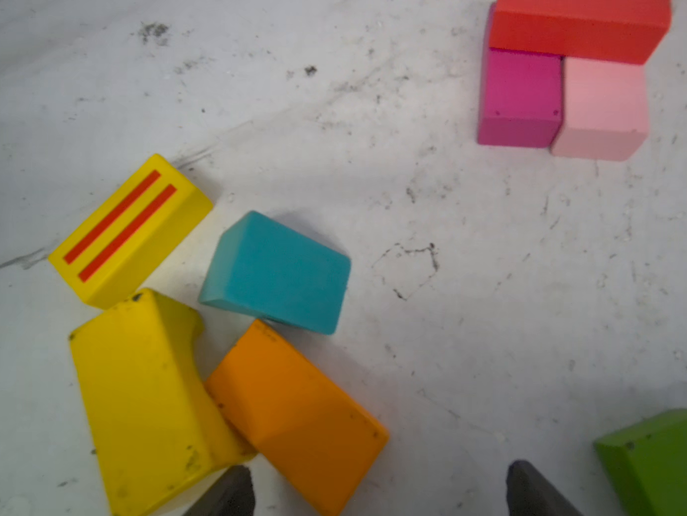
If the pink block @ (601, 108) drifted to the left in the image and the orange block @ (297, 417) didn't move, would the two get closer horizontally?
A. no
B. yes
B
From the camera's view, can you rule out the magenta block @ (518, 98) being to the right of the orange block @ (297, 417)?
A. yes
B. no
B
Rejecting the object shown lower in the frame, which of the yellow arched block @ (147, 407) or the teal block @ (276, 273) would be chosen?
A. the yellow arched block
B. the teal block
B
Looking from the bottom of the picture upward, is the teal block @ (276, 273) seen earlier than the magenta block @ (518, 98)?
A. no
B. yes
B
